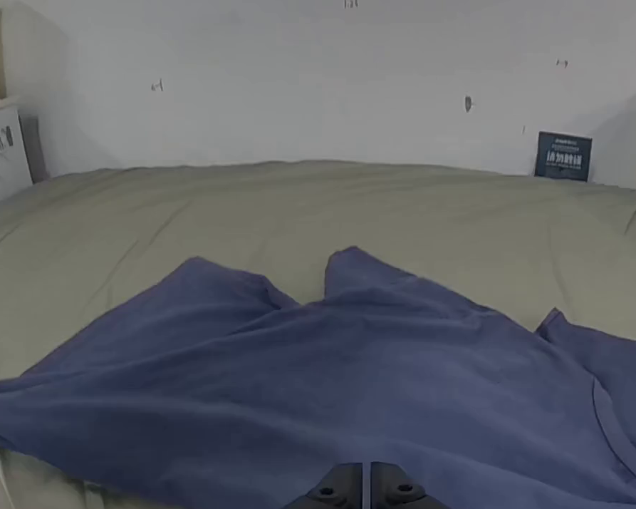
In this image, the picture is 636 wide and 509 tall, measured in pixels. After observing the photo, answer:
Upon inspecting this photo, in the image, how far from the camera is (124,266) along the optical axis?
22.90 inches

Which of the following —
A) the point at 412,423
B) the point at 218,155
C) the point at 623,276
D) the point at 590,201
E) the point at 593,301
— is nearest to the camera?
the point at 412,423

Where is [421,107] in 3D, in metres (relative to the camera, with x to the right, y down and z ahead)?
(0.292, -0.435, 1.110)

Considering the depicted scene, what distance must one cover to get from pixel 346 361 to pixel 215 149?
1.107 meters

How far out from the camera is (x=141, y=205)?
0.853 metres

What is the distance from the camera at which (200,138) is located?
1289mm

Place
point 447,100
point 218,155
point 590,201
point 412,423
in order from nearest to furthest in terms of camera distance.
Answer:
point 412,423 → point 590,201 → point 447,100 → point 218,155

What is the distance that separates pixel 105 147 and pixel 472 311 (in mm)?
1443

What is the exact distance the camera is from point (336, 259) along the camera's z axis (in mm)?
532

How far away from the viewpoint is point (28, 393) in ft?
1.087

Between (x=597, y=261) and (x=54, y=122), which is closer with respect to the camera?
(x=597, y=261)

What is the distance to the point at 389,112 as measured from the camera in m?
1.136

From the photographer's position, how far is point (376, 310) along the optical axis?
41.0 centimetres

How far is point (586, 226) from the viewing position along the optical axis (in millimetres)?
637

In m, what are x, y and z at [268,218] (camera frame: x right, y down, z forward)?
(-0.090, -0.065, 0.725)

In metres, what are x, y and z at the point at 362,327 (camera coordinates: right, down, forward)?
(0.042, 0.070, 0.380)

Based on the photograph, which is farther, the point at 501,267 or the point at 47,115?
the point at 47,115

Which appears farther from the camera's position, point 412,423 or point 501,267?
point 501,267

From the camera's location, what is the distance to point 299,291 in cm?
48.8

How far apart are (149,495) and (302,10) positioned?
120.2 cm

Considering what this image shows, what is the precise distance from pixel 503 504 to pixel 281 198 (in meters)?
0.706

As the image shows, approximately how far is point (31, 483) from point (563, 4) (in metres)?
1.438

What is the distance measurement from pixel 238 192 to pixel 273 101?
0.450 metres
